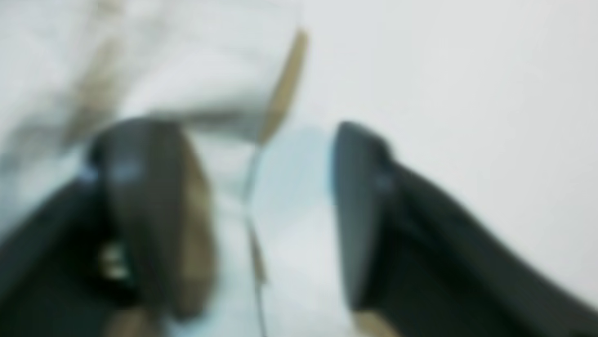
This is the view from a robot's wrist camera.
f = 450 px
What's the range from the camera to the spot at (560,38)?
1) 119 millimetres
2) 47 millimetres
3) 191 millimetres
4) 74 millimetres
1
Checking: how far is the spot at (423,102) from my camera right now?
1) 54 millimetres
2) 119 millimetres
2
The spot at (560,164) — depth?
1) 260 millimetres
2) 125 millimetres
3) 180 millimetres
2
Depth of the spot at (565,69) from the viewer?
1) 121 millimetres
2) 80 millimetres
1
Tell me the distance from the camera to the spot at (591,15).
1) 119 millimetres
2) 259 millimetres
1
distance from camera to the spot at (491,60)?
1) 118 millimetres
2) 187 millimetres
1
